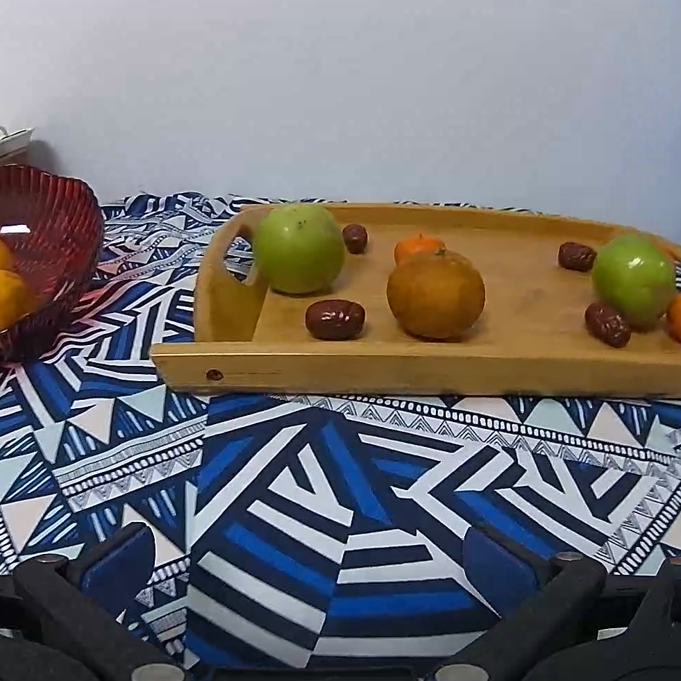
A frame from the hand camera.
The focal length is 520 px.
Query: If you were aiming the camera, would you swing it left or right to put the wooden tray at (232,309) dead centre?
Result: left
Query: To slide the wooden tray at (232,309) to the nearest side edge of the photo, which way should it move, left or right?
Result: left
